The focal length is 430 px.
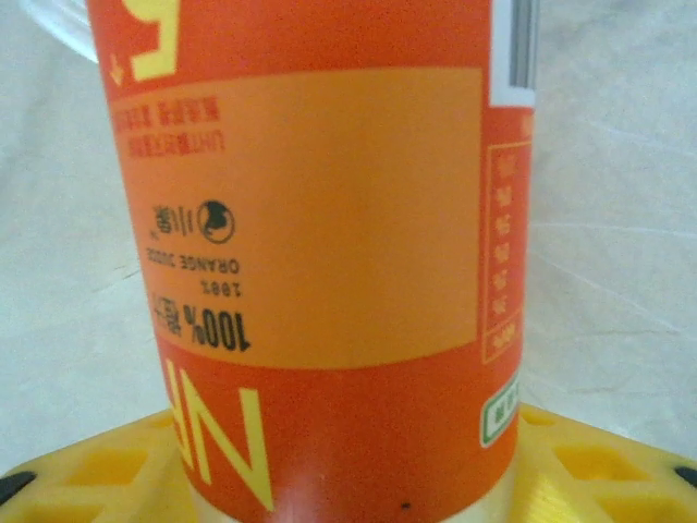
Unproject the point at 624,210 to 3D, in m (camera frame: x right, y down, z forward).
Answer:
(0.075, -0.014, 0.114)

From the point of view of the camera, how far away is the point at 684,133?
10.7 cm

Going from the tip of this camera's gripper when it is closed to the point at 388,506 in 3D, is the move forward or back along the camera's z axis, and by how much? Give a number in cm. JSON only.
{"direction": "back", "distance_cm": 3.6}

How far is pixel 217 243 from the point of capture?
0.166 ft

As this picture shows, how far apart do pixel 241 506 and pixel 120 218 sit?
0.460ft

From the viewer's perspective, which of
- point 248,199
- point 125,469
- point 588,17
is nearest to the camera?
point 248,199

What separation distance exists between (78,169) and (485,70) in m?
0.174

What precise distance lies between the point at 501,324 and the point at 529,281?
0.072m

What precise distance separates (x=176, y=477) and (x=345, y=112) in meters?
0.062

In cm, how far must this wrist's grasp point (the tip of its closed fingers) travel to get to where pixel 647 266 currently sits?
9.0

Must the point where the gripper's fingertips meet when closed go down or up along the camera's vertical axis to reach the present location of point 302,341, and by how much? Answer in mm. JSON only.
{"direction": "up", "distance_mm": 26}

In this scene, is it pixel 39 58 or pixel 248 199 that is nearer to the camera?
pixel 248 199

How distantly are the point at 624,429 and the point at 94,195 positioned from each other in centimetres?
20.2

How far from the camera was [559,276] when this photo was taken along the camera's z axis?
12.1 cm

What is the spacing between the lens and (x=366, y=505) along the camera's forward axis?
2.22 inches

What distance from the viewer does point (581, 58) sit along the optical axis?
11.1 cm

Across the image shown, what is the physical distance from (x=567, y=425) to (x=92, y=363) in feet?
0.610

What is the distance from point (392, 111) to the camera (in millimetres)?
46

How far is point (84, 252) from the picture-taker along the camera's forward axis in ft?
0.579

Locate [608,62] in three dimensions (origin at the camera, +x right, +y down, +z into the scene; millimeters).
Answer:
(68, -52, 110)

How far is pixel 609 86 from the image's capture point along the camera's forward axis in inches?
4.34

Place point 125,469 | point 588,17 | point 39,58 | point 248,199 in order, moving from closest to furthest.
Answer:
1. point 248,199
2. point 125,469
3. point 588,17
4. point 39,58

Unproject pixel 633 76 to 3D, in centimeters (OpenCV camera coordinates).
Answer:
(7.4, -4.8, 10.8)

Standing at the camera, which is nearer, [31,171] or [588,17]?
[588,17]

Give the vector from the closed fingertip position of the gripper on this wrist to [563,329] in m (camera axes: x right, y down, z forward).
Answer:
(0.062, -0.016, 0.030)

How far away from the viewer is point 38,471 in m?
0.064
